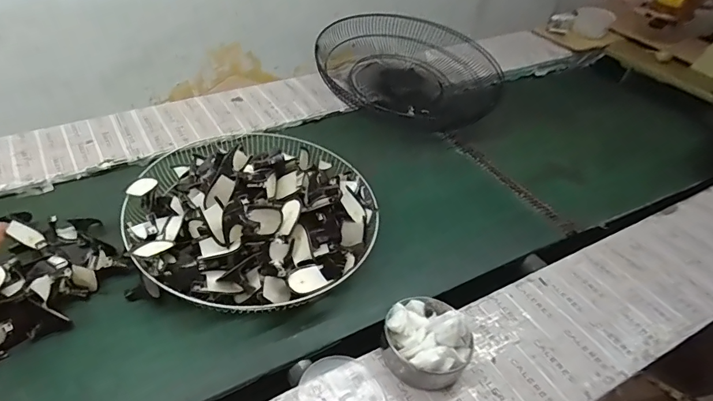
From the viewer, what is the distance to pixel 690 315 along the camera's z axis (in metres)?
0.784

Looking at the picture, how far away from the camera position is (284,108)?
1102 millimetres

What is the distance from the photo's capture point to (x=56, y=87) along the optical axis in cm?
161.4

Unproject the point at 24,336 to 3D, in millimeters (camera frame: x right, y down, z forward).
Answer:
(-479, 195, 547)

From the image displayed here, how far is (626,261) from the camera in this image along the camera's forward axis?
2.822 feet

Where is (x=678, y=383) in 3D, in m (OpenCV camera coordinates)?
(0.902, 0.525, 1.334)

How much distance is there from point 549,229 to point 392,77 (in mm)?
564

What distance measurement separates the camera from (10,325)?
1.729 feet

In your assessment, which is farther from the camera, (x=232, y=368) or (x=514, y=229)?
(x=514, y=229)

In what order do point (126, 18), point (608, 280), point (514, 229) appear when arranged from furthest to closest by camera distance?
point (126, 18) > point (514, 229) > point (608, 280)

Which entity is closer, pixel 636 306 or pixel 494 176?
pixel 636 306

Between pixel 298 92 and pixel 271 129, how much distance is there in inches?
7.19

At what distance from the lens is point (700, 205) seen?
1.015 m

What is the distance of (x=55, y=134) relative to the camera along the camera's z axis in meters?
0.901

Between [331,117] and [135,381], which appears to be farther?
[331,117]

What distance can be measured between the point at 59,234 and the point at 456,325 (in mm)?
682

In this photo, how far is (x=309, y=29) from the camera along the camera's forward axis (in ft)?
6.782

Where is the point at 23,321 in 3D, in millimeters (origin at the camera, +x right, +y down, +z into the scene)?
(-486, 175, 555)

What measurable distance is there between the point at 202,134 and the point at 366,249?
519mm

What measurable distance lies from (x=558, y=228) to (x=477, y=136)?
1.800ft

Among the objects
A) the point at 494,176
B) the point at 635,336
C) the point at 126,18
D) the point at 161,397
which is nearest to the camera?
the point at 161,397

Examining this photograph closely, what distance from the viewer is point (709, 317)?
0.788 metres

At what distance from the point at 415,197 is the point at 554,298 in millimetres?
330
